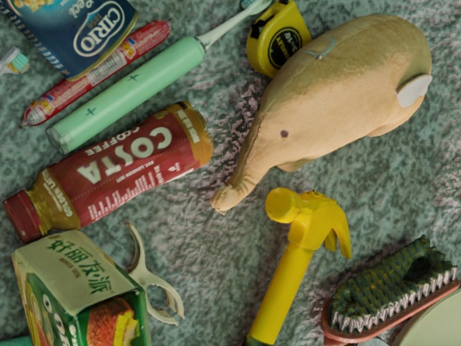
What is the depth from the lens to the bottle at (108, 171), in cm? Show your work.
Edge pixels: (12, 223), (205, 124)
True span parallel to the image plane ≈ 17.8 cm
Span in the image = √((205 - 12)² + (223 - 124)²) = 217 px
Focal length ≈ 790 px
Distance = focal length × true span / span in the image = 790 × 17.8 / 217 = 64.8 cm
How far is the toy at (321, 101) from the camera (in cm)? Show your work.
Edge pixels: (212, 196), (427, 91)
True span parallel to the image plane ≈ 20.4 cm
Span in the image = √((427 - 212)² + (196 - 91)²) = 239 px
Distance = focal length × true span / span in the image = 790 × 20.4 / 239 = 67.4 cm
